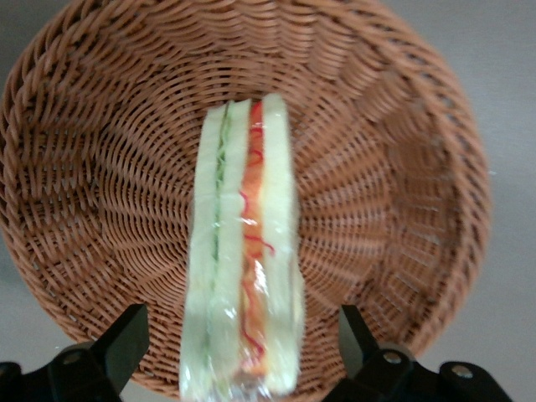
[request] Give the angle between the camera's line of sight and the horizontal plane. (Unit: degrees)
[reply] 68
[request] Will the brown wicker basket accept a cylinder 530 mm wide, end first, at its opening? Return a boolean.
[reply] False
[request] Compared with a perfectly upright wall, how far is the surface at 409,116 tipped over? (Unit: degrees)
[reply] 29
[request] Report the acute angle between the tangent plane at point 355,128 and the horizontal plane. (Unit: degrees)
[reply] 10
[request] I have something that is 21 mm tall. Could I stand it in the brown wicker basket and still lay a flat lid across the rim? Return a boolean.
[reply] True
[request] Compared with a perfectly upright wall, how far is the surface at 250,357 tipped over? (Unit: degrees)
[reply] 59
